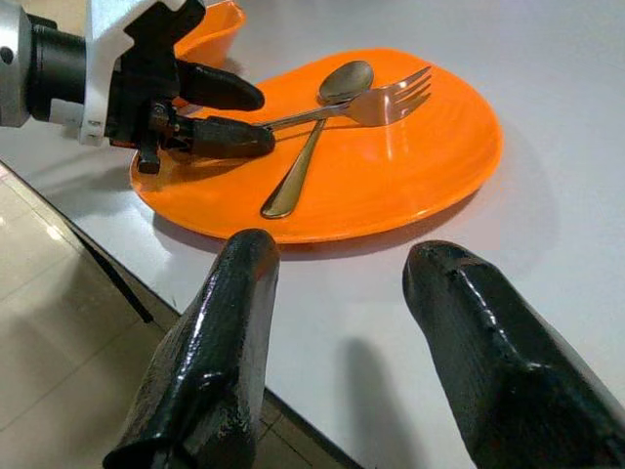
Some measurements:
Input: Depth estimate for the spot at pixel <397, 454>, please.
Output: I'd estimate 12.7 cm.
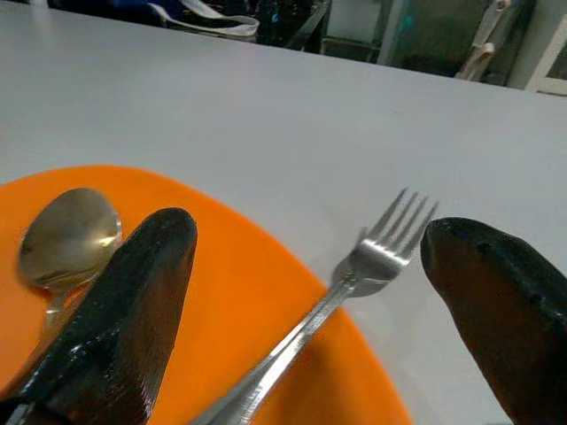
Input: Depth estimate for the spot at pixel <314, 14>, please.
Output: I'd estimate 96.8 cm.
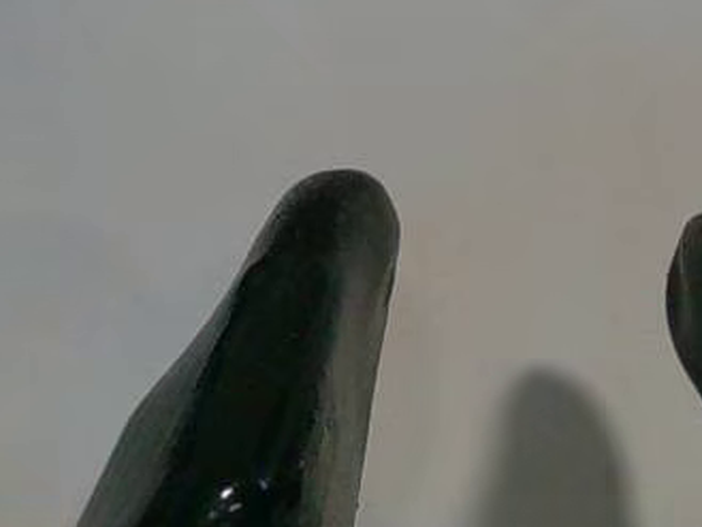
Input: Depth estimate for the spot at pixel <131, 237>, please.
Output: I'd estimate 15.4 cm.
